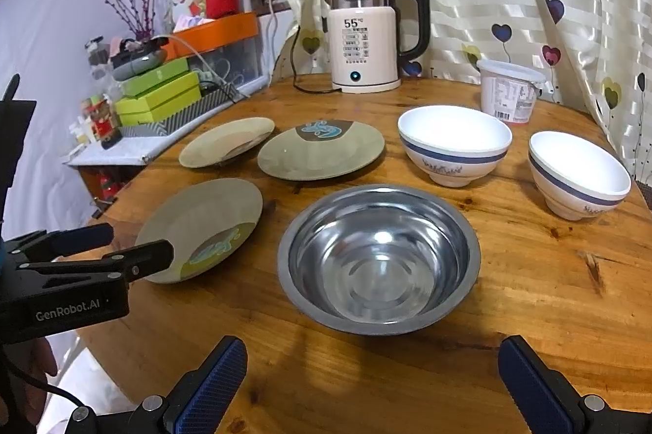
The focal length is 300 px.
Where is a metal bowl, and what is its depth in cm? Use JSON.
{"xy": [372, 260], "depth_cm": 23.1}
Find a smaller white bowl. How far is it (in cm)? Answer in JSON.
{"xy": [570, 193], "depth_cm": 20.9}
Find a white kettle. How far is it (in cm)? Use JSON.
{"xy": [366, 57], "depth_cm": 48.1}
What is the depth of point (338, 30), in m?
0.450
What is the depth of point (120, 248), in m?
0.265
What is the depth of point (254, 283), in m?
0.223
